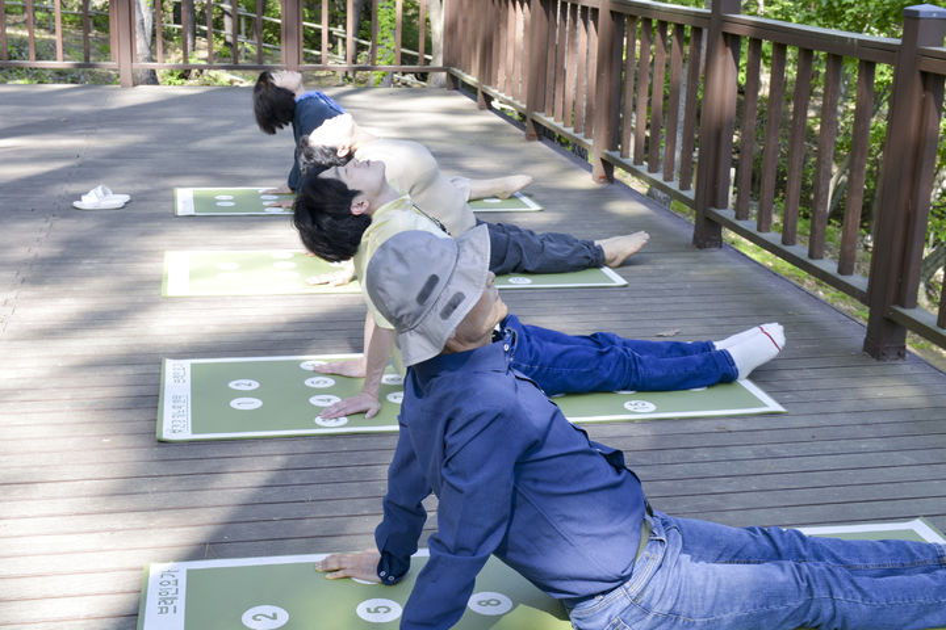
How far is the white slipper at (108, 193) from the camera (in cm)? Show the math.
Edge pixels: (80, 197), (130, 196)
Physical size across the view ≈ 24.2 cm
Size in pixels = sqrt((130 - 80)^2 + (197 - 196)^2) = 50 px
Focal length ≈ 1120 px
Depth = focal length * physical size / size in pixels = 1120 * 24.2 / 50 = 542.1 cm
